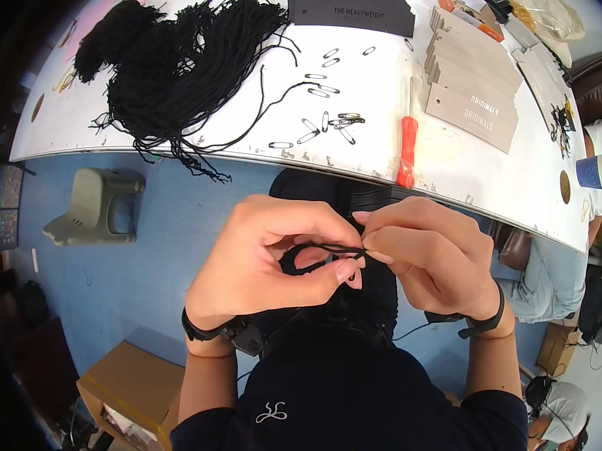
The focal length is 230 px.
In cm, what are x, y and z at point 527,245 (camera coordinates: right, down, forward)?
(79.4, 6.1, 52.1)

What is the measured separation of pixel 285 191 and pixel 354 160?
33.5cm

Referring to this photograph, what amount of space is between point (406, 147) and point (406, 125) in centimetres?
2.1

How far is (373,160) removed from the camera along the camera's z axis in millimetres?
175

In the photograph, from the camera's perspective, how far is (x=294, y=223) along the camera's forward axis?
0.395 ft

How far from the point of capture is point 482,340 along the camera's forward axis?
218mm

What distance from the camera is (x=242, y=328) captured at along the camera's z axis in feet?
0.728

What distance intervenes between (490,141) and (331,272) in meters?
0.225

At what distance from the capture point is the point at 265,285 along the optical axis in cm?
12.7

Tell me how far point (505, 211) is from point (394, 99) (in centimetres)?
17.4

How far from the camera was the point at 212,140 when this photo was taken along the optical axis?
0.552 ft

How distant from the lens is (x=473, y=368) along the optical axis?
20.6 centimetres

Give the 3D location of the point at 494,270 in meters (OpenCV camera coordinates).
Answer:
(1.103, 0.256, 0.967)

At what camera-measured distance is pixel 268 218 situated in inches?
4.64

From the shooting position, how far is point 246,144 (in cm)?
17.1

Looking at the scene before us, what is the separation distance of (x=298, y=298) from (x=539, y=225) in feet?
1.087

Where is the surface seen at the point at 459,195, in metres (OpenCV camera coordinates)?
(0.148, -0.030, 0.180)
